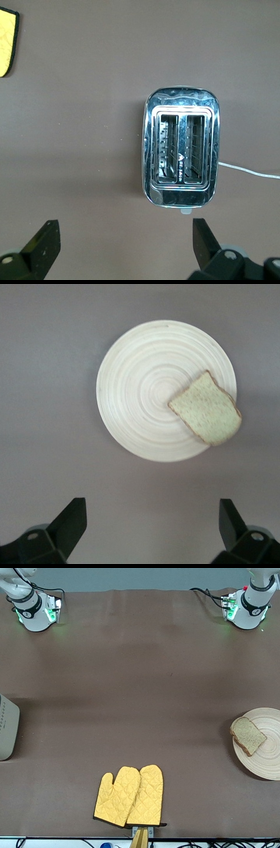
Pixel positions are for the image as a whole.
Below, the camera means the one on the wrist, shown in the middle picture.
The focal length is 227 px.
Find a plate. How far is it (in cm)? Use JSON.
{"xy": [142, 395], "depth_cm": 51.5}
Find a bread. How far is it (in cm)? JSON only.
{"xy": [207, 409], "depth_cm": 49.0}
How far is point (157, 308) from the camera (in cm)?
49.1
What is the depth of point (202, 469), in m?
0.568
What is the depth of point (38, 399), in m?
0.518
